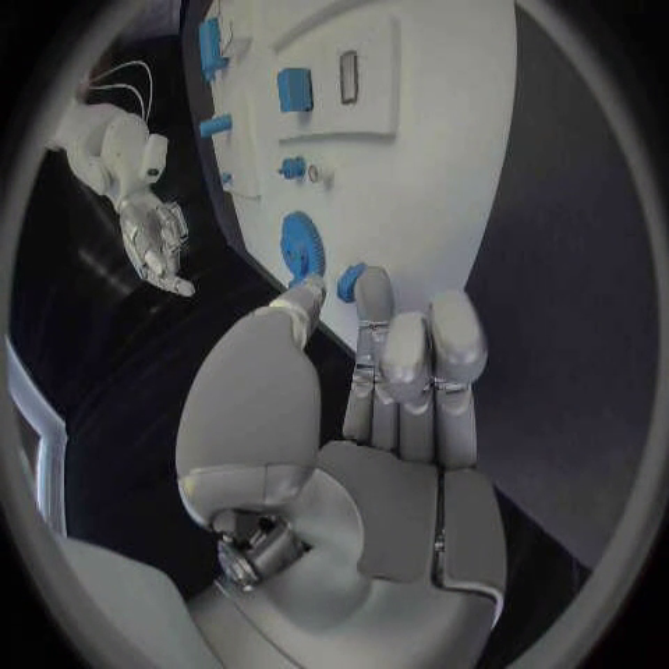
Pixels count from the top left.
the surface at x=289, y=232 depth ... 7 in
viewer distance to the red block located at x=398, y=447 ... not in frame
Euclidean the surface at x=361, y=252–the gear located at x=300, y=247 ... 3 in
